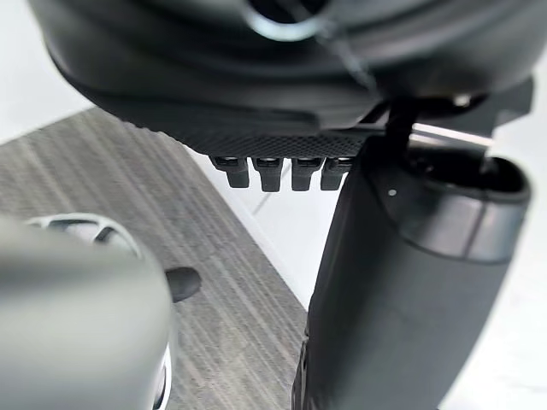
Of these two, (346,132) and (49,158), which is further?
(49,158)

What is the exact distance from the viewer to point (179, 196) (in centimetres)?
59.3

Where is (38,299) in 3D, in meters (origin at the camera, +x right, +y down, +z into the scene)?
(-0.139, 0.046, 0.141)

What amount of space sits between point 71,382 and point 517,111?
0.206 meters

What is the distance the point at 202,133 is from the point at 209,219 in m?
0.566

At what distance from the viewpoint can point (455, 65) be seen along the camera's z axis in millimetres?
42

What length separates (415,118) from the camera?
0.049 metres

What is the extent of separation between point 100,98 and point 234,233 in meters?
0.574

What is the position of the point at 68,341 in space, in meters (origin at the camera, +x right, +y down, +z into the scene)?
(-0.123, 0.070, 0.143)

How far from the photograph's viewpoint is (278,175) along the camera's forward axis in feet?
0.401

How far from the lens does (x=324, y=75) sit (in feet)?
0.147

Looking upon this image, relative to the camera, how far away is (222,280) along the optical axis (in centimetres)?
58.5

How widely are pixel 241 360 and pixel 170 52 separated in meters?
0.626

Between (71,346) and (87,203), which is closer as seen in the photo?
(71,346)

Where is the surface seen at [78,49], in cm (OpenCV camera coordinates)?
(-3.5, -2.9, 4.3)

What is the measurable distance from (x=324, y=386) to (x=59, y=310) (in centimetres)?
16.8

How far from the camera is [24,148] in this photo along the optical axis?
0.524 meters

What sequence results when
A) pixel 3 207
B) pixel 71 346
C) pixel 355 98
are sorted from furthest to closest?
pixel 3 207 > pixel 71 346 > pixel 355 98

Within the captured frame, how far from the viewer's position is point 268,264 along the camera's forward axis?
2.059 feet

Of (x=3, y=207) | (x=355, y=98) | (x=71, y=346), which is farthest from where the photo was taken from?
(x=3, y=207)

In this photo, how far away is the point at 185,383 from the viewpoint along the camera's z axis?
1.724 ft

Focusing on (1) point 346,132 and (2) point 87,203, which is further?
(2) point 87,203

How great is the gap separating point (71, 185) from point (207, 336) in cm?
42.6
